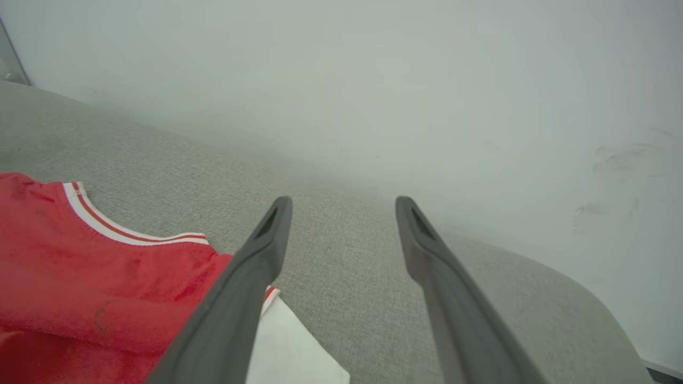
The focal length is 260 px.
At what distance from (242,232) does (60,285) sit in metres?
0.127

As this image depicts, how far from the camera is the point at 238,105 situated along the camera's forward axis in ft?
1.704

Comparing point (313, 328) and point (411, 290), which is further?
point (411, 290)

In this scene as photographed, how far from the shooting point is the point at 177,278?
0.184 metres

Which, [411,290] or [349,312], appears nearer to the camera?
[349,312]

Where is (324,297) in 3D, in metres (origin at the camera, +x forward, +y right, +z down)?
(0.213, -0.013, 0.089)

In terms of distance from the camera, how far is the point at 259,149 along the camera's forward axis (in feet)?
1.844

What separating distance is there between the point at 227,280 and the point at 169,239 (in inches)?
7.49

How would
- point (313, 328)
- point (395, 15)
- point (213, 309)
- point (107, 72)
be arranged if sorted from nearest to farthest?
point (213, 309) → point (313, 328) → point (395, 15) → point (107, 72)

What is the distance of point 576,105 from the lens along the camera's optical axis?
0.351 metres

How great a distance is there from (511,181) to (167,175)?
1.674ft

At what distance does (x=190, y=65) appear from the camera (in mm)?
504

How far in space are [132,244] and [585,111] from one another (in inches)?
22.02

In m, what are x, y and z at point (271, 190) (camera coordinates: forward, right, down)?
(0.313, -0.083, 0.002)

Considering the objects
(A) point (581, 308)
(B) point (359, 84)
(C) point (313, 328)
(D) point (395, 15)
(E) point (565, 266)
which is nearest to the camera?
(C) point (313, 328)

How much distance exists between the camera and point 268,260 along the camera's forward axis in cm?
7.9

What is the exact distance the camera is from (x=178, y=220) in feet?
0.794

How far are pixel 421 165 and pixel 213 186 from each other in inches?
13.52

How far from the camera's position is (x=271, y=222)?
9.0 centimetres

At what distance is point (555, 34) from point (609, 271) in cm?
45.2

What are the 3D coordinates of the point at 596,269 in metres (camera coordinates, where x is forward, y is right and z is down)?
(0.474, 0.492, 0.155)

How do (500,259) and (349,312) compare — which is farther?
(500,259)

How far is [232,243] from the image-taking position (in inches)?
9.21
